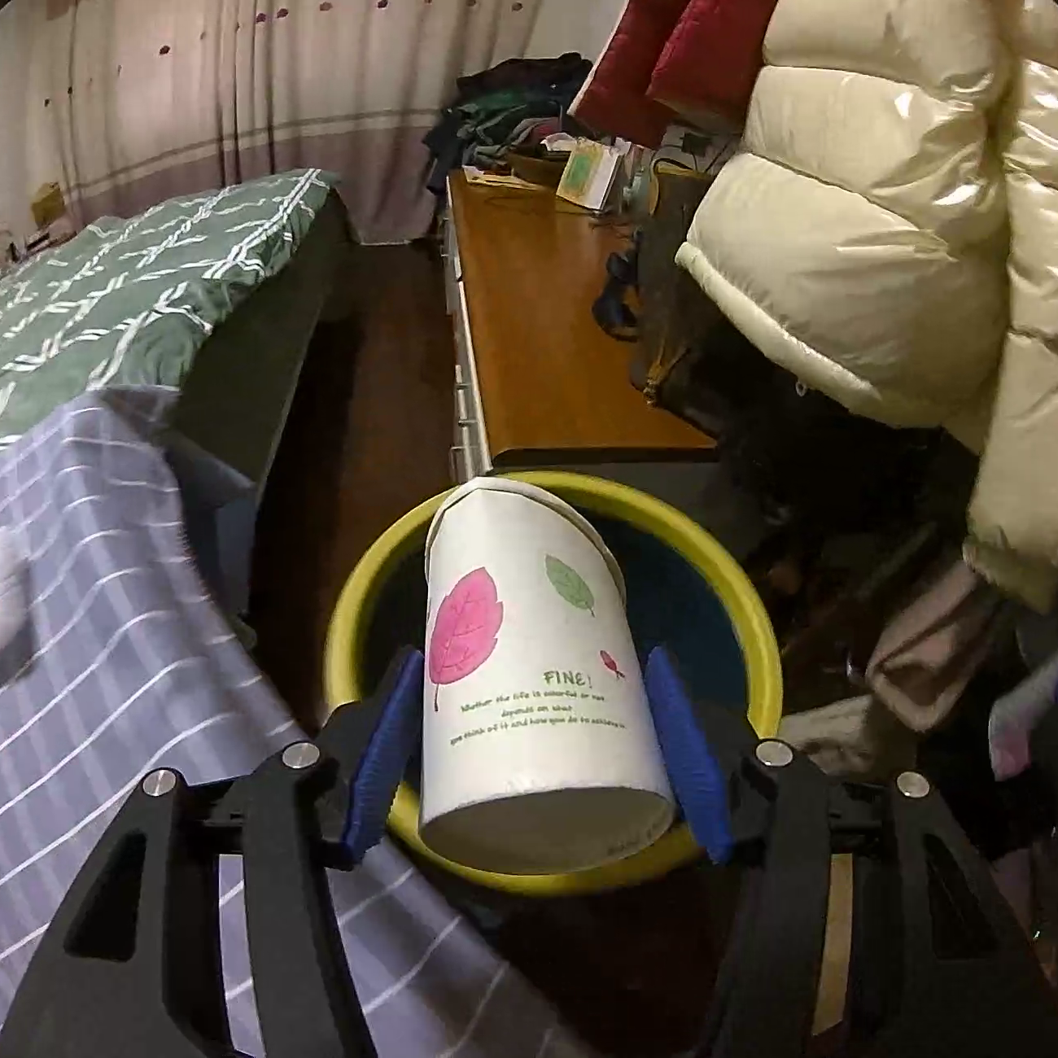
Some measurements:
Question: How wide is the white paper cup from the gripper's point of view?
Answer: 47 millimeters

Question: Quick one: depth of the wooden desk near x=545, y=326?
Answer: 684 millimeters

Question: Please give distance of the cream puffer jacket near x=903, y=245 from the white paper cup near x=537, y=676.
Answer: 262 millimeters

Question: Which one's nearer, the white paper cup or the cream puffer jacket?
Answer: the white paper cup

